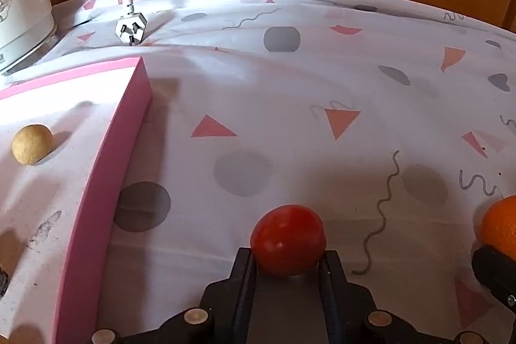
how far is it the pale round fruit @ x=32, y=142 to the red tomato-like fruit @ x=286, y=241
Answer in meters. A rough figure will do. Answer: 0.16 meters
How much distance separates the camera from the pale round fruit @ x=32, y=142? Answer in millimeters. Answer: 137 millimeters
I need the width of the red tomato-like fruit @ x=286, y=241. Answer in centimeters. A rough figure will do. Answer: 3 centimeters
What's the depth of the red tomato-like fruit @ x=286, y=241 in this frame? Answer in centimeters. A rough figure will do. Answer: 11 centimeters
